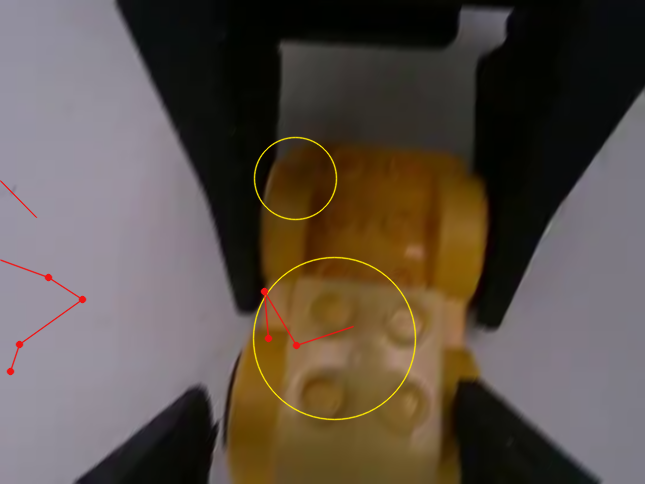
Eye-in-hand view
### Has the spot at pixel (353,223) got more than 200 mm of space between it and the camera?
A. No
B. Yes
A.

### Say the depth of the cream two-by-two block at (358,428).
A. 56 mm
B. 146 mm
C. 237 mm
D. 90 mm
D.

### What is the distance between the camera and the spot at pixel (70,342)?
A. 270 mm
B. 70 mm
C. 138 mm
C.

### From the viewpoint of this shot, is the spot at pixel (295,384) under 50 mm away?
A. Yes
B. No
B.

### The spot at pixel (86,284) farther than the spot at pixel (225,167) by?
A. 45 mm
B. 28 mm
A.

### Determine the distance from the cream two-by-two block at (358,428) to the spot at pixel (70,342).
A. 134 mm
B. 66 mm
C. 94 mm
C.

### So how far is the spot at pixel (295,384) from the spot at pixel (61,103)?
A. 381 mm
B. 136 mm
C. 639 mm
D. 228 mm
B.

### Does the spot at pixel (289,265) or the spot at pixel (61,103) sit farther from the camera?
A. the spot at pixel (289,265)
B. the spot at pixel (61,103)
B.

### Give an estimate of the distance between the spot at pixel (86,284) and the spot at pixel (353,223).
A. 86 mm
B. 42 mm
A.

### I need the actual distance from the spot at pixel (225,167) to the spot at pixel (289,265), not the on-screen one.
30 mm

